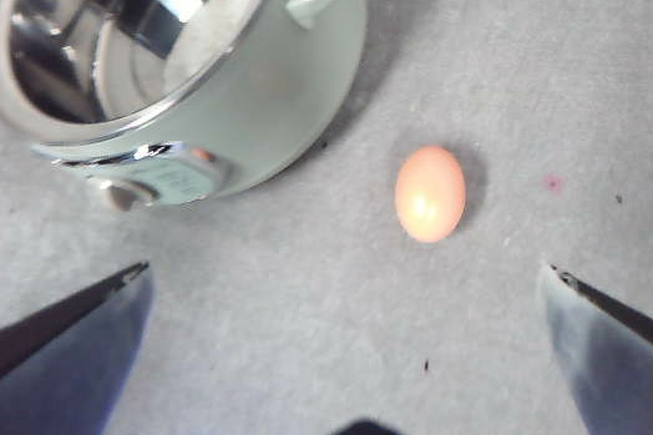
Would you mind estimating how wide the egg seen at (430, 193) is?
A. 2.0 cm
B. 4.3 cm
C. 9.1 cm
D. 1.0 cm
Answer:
B.
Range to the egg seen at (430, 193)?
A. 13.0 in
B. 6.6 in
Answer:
A.
